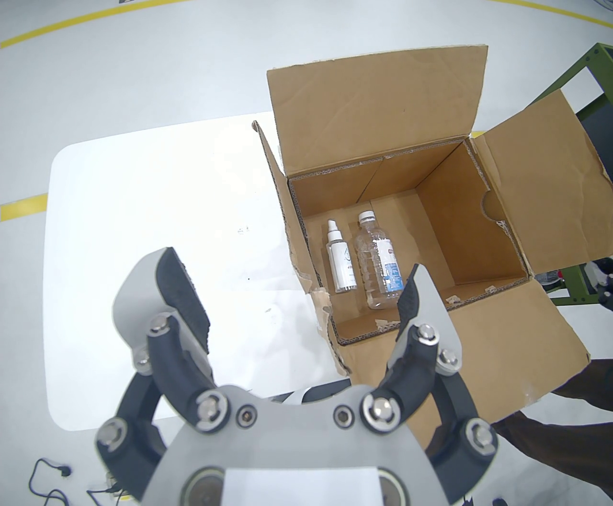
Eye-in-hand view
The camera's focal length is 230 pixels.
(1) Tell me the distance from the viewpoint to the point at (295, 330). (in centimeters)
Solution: Looks like 42.8cm.
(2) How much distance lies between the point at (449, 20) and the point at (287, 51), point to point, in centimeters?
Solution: That's roughly 130.3cm.
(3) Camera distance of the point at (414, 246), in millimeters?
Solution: Its depth is about 468mm.
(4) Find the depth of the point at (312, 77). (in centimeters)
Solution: Roughly 25.3cm.
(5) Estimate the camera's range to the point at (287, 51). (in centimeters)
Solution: Its depth is about 135.5cm.
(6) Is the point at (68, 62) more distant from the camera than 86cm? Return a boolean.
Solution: true
